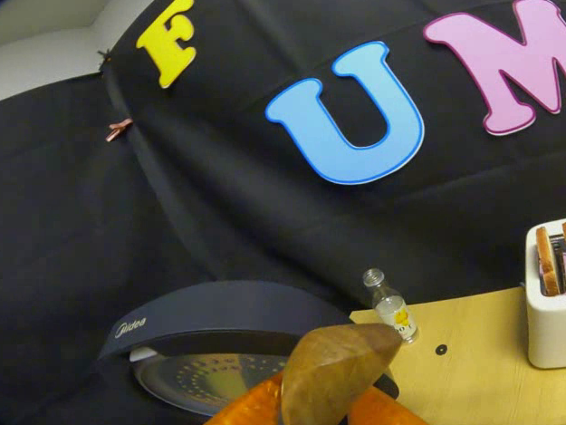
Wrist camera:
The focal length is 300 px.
the small bottle at x=393, y=308 distance from lens = 49 cm
farthest of pixel x=421, y=72 and the lid at x=216, y=344 = Pixel x=421, y=72
pixel x=364, y=200 camera depth = 67 cm
depth to pixel x=311, y=267 = 79 cm
camera range to pixel x=130, y=117 = 88 cm
pixel x=110, y=331 depth (from camera) = 70 cm
